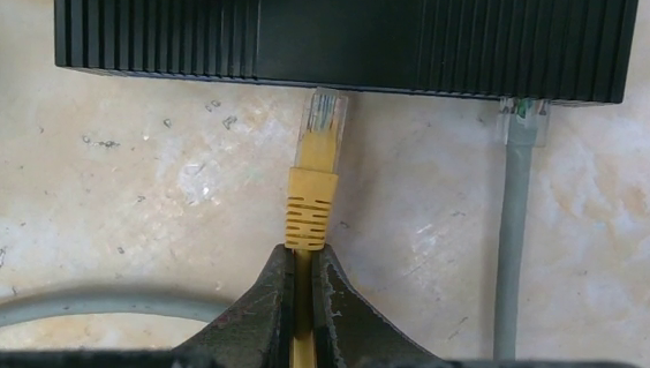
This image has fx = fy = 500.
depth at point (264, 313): 9.2 cm
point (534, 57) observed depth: 11.8 cm
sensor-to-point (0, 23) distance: 14.7 cm
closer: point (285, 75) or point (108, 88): point (285, 75)
